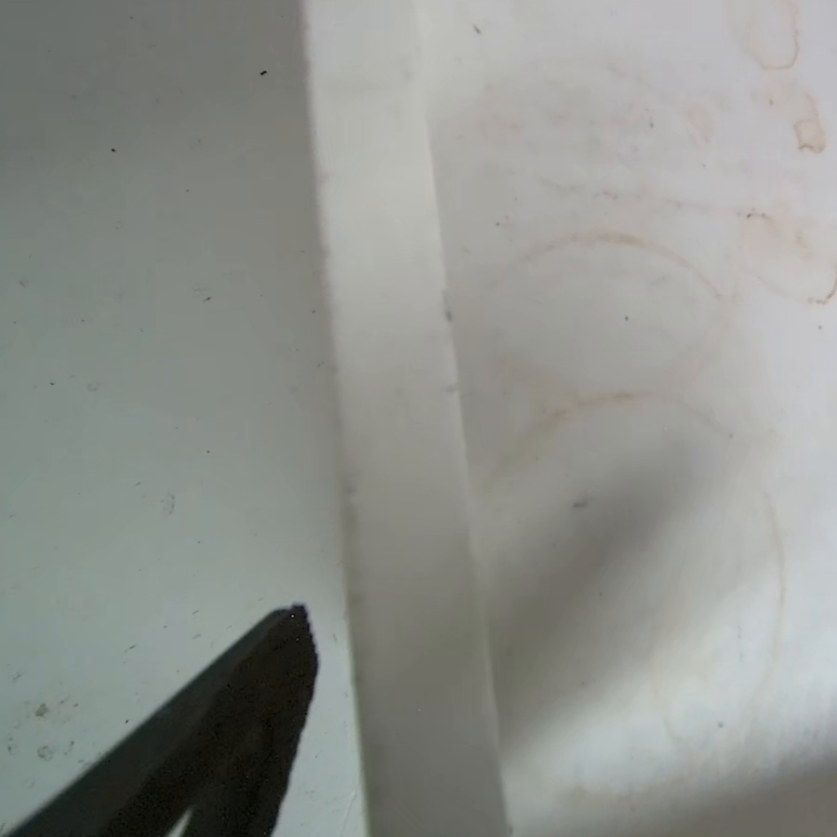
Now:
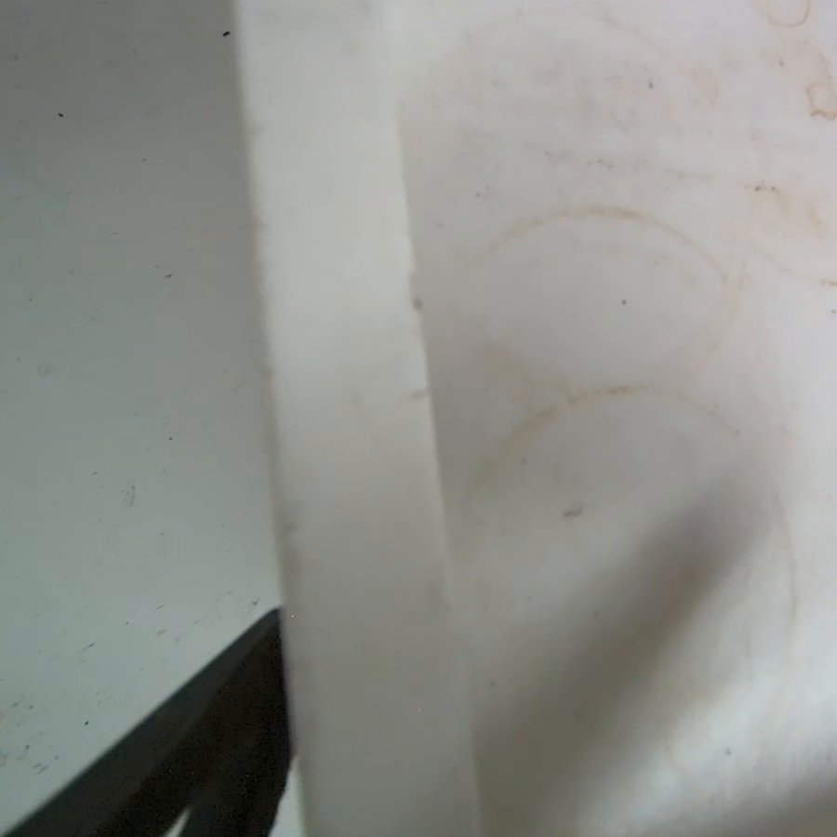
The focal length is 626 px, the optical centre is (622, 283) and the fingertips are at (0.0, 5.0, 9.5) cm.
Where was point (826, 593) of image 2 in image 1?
[812, 584]
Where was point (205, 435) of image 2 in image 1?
[239, 447]
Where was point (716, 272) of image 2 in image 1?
[711, 291]
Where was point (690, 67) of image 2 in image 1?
[687, 108]
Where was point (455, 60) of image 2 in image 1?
[478, 107]
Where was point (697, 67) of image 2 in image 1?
[694, 108]
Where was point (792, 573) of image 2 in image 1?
[781, 565]
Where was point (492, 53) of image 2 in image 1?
[510, 100]
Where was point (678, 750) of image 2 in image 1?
[675, 720]
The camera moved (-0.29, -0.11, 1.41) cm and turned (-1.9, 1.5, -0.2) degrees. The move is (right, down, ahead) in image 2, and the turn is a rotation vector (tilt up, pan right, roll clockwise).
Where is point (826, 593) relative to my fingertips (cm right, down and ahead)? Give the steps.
Match in image 1: (812, 584)
Lens distortion: small
With the camera's turn undone = (812, 584) rotated by (1.9, -1.5, 0.2) degrees = (791, 557)
Parallax in y = 557 - 593 = -36 px
Pixels from centre = 557 - 283 = 274 px
Depth = (focal length × move down - pixels from centre × move ahead) / parallax = (626 × (-0.11) - 274 × 1.41) / (-36) = (-68.86 - 386.34) / (-36) = -455.2 / (-36) = 12.6 cm
Right of the camera ≈ 4.1 cm
Down from the camera ≈ 5.9 cm
Offset = (right, down, depth) - fingertips = (4.1, 5.9, 12.6) - (0.0, 5.0, 9.5) = (4.1, 0.9, 3.1) cm
Between the fingers? no
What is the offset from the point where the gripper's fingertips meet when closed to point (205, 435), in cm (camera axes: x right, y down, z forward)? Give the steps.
Match in image 1: (239, 447)
Lens distortion: small, but non-square pixels can throw off triangulation
Depth ≈ 28.6 cm
Right of the camera ≈ -19.0 cm
Down from the camera ≈ 6.5 cm
Offset = (right, down, depth) - fingertips = (-19.0, 6.5, 28.6) - (0.0, 5.0, 9.5) = (-19.0, 1.5, 19.1) cm
Between the fingers? no
